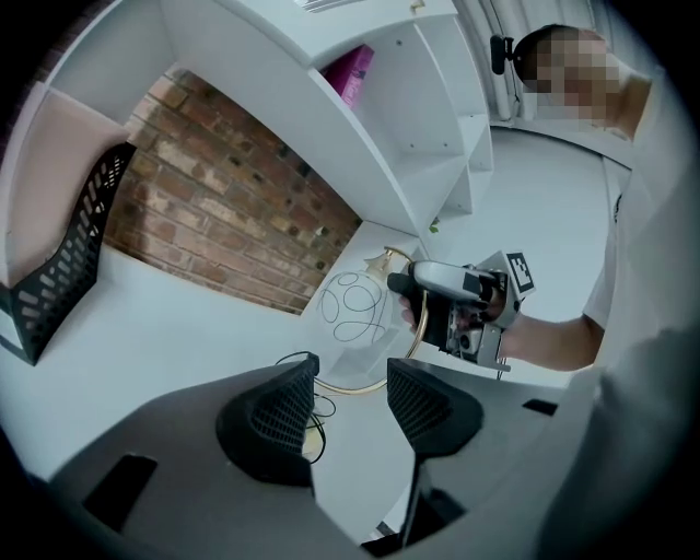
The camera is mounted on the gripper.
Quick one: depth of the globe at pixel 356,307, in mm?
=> 227
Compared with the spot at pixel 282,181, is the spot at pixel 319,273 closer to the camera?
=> No.
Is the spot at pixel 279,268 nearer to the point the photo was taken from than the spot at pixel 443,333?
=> No.
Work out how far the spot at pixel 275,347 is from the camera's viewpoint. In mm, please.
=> 461
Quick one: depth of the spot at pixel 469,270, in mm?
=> 150
